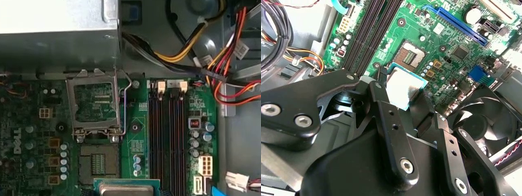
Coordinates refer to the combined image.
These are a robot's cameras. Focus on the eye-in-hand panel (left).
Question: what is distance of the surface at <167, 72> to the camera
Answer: 11.2 inches

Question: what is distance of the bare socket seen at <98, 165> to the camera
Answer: 10.6 inches

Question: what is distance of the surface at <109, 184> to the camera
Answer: 6.0 inches

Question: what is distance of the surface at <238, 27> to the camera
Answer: 9.2 inches

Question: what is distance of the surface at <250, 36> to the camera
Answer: 11.1 inches

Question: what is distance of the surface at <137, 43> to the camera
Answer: 10.2 inches

